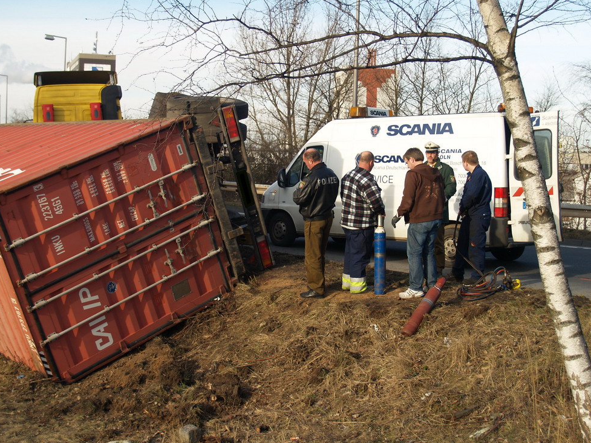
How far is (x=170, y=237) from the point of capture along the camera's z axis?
676 centimetres

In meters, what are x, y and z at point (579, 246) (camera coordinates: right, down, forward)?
(6.25, 0.56, 12.67)

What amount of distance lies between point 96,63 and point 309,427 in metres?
13.0

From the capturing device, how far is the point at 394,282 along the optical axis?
7.67 metres

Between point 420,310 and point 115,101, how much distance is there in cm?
901

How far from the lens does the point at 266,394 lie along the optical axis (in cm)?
523

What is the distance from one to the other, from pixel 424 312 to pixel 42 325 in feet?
12.7

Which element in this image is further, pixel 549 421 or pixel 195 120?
pixel 195 120

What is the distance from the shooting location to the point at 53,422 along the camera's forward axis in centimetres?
496

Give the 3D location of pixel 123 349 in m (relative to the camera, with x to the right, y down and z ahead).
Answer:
(-1.90, 1.41, 6.32)

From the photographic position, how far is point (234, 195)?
19608 mm

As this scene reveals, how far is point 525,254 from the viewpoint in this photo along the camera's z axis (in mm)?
11302

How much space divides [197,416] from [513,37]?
369 centimetres

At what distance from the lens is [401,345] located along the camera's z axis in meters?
5.53

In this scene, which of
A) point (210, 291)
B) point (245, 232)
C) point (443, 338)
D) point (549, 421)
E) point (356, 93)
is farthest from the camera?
point (356, 93)

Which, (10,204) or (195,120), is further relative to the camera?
(195,120)

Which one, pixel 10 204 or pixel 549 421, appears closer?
pixel 549 421

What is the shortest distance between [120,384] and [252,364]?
1313 millimetres

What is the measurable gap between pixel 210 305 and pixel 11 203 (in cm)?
264

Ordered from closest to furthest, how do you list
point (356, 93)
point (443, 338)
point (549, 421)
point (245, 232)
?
point (549, 421) → point (443, 338) → point (245, 232) → point (356, 93)

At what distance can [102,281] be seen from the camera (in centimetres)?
619

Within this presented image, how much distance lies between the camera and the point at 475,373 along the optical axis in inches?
194

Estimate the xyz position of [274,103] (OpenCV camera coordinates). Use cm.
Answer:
(-84, -486, 2356)
